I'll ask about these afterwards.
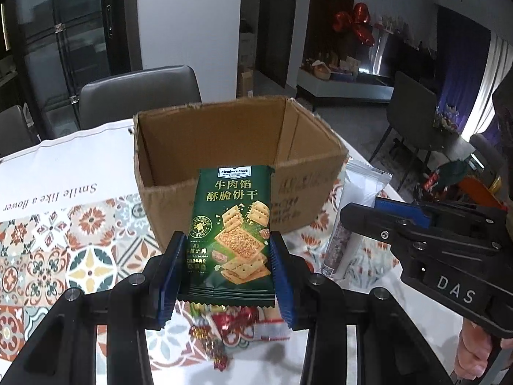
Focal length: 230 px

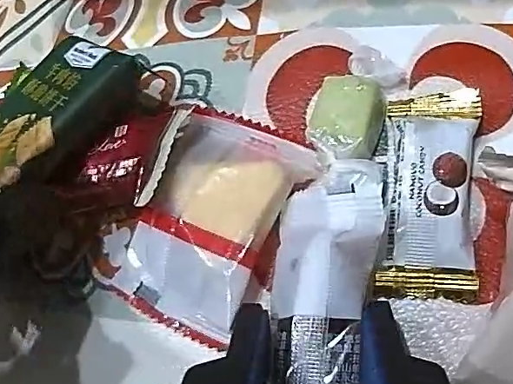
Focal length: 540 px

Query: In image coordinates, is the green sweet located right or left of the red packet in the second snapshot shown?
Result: Right
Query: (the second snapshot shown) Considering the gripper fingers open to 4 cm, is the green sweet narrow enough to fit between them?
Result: Yes
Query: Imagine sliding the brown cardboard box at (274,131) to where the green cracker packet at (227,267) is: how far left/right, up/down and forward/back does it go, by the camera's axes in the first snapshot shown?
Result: Left by 8 cm; down by 12 cm; back by 26 cm
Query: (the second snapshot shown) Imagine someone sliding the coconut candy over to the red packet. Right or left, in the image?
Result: Left
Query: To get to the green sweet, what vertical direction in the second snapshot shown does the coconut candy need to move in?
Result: Up
